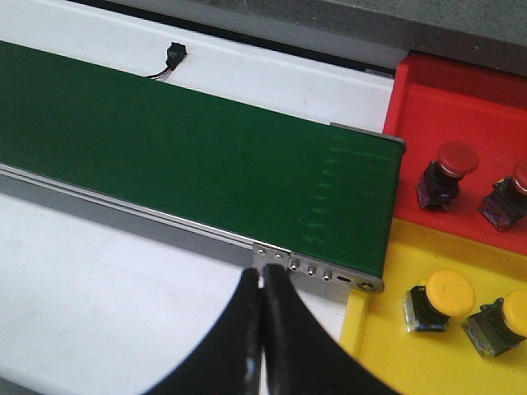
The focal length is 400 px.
If the camera turned away from the yellow button seen at <450, 295> by mistake, from which edge of the view would the yellow button seen at <450, 295> leave, right or left?
=> right
To remove the red button seen at <458, 158> from the shot by discarding one half, left or right, which half goes?
=> right
Which of the image's two halves, left or right, should you print if you want the part of the yellow tray seen at <417, 362> out of the print?
=> left
The yellow button seen at <450, 295> would fall on which page of a book spread, right or left, if the image is printed mirrored?
=> left
